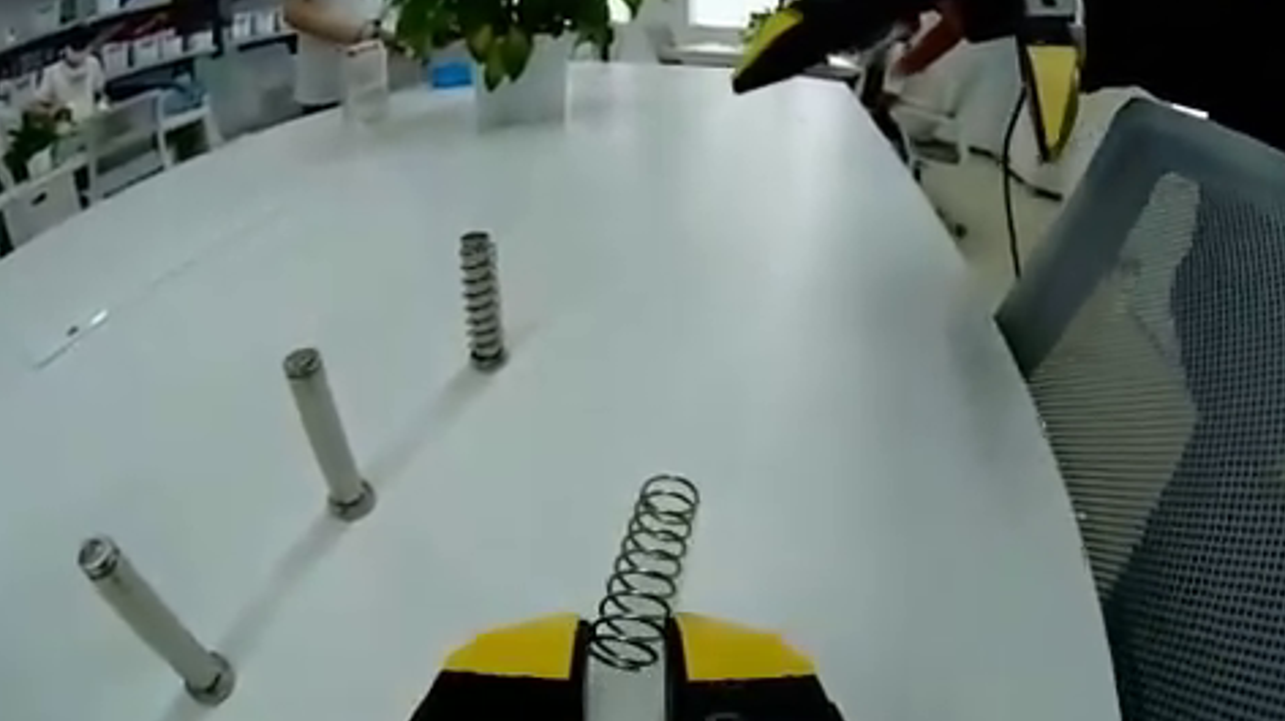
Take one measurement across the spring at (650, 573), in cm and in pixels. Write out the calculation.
Physical span ≈ 2.0 cm
Opposite edges: (612, 563), (678, 582)
Apparent span = √((678 - 612)² + (582 - 563)²) = 69 px
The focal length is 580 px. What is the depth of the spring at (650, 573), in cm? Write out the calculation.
Depth = focal length · physical span / apparent span = 580 · 2.0 / 69 = 16.8 cm
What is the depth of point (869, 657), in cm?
13.1
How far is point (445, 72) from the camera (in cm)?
126.1
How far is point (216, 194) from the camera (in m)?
0.547
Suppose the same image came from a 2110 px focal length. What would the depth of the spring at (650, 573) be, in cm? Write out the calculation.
Depth = focal length · physical span / apparent span = 2110 · 2.0 / 69 = 61.2 cm
